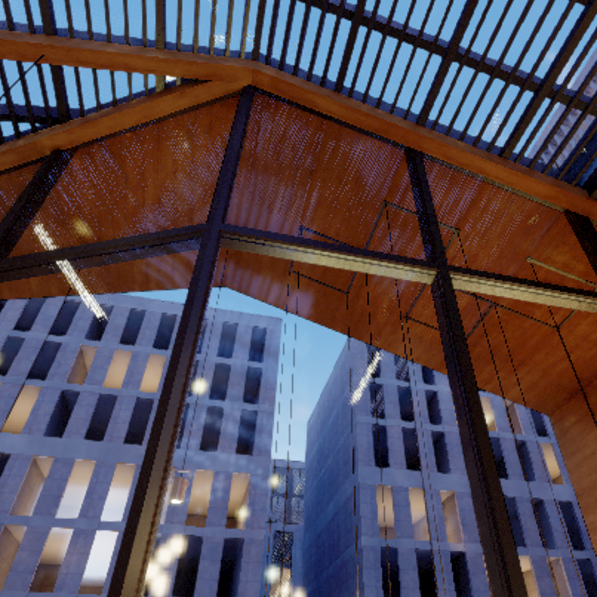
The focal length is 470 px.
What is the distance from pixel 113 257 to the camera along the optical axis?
4.14m

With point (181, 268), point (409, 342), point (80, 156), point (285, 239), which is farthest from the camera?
point (181, 268)

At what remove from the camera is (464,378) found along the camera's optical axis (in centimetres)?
339

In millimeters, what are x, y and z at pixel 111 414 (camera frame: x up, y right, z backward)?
(-6946, -11213, -30162)

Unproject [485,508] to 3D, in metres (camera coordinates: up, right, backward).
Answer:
(-1.28, 1.15, -2.88)

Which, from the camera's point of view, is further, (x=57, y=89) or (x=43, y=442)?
(x=43, y=442)

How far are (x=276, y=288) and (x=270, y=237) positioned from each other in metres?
4.37

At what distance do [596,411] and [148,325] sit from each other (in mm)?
28276

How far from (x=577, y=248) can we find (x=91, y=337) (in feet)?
102

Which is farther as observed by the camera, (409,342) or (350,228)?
(409,342)

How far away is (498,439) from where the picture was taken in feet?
103

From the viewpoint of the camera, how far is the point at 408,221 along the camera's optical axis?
6.43 meters

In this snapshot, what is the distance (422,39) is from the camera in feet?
15.8

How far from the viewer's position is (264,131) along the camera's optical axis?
6.22 m

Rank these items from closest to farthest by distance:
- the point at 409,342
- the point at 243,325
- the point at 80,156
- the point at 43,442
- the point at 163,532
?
the point at 80,156, the point at 409,342, the point at 163,532, the point at 43,442, the point at 243,325

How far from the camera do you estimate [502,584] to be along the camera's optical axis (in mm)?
2623

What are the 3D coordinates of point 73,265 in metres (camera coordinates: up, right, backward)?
(0.29, -1.92, -4.25)

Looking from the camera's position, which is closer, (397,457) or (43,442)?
(43,442)

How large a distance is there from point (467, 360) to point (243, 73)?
4059 mm

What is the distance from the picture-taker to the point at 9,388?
89.8ft

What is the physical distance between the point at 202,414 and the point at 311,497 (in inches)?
628

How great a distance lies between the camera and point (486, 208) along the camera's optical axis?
5.89m

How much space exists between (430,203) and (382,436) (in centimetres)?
2899
